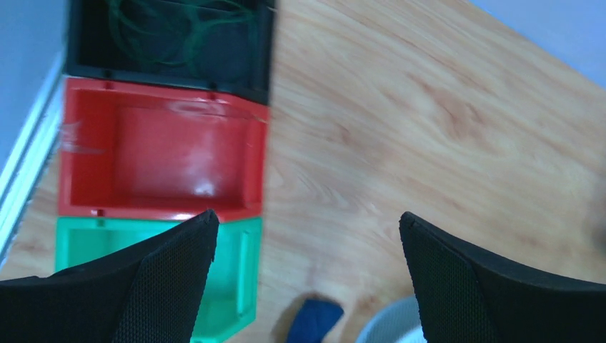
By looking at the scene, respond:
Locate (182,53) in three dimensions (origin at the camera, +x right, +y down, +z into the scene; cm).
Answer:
(-14.2, -13.6, 34.6)

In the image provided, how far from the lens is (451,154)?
0.421 m

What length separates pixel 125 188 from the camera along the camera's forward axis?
1.128ft

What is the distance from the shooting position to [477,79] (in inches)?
16.63

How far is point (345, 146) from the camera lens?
39.2 cm

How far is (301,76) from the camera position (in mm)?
377

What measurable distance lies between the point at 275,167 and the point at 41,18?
0.947 ft

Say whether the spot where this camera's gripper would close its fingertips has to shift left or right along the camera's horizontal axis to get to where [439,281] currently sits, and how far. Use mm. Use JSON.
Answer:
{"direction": "right", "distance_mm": 44}

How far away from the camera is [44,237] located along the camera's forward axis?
0.332 m

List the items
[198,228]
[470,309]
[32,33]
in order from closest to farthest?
[470,309] < [198,228] < [32,33]

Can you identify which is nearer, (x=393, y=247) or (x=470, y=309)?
(x=470, y=309)

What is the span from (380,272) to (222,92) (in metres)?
0.299

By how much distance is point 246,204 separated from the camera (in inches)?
12.85

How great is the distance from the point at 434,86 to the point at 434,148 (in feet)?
0.272

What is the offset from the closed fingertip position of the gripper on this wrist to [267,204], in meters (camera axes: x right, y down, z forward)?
(-0.049, 0.017, 0.228)

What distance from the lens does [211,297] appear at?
14.23 inches

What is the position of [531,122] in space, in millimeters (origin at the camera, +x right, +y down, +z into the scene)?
(324, -76, 443)

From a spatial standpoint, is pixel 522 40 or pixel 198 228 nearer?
pixel 198 228

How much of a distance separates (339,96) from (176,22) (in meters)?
0.206

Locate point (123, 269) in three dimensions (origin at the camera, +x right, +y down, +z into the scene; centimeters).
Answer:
(-4.6, 2.3, 7.6)

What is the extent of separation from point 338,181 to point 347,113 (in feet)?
0.284

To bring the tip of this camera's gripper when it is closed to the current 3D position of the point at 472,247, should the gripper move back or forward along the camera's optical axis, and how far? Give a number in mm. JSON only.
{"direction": "back", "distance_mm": 53}

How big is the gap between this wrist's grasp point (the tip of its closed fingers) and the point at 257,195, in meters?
0.196

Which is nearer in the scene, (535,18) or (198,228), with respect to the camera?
(198,228)

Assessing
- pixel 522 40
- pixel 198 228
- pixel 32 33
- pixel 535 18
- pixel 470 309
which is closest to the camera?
pixel 470 309

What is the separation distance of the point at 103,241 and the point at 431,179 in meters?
0.404

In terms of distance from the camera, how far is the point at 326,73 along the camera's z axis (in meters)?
0.382
